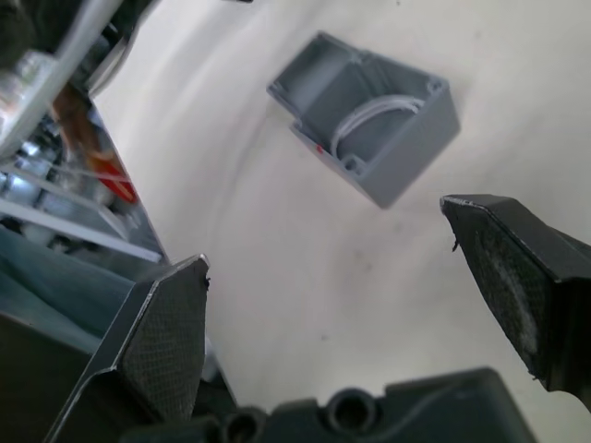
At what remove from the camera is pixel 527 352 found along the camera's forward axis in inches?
2.81

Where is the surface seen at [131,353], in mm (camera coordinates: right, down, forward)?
(-30, 24, 65)

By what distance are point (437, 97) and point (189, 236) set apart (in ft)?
0.642

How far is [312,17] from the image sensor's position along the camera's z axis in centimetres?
32.0

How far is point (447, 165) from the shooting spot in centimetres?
18.4

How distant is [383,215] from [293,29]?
0.224 m

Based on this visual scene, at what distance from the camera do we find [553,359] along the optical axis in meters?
0.065

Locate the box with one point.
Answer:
(369,120)

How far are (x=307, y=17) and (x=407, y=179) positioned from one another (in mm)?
219

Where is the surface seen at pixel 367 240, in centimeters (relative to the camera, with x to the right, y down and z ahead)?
(3.7, 1.1, 18.9)

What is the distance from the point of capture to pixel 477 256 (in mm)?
87

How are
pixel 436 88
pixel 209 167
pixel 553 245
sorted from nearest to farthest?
pixel 553 245 → pixel 436 88 → pixel 209 167

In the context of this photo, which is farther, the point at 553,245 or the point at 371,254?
the point at 371,254

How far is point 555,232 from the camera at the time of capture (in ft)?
0.229

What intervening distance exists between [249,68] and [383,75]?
17.6 cm

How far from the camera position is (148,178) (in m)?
0.351

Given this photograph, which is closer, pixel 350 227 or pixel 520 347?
pixel 520 347

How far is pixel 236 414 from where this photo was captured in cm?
5.6
